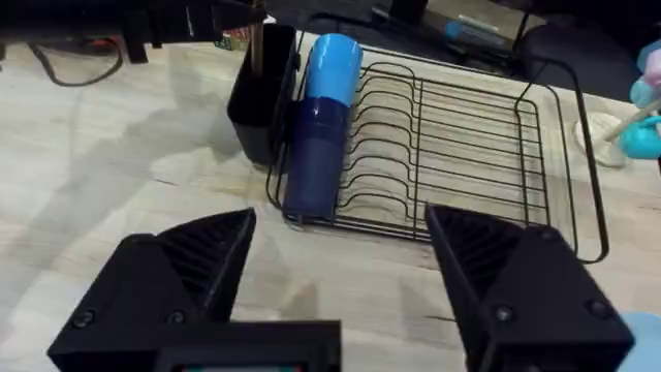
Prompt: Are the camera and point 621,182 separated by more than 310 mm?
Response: Yes

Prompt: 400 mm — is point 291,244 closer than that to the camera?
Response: No

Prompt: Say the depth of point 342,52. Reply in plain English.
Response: Point 342,52 sits about 514 mm away.

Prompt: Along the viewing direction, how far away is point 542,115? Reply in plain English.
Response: The camera is 624 mm from point 542,115.

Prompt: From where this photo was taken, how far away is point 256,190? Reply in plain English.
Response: 513 mm or so.

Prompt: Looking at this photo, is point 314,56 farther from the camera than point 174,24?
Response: Yes

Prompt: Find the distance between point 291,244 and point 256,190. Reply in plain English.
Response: approx 89 mm

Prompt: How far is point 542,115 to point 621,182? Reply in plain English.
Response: Straight line: 155 mm.

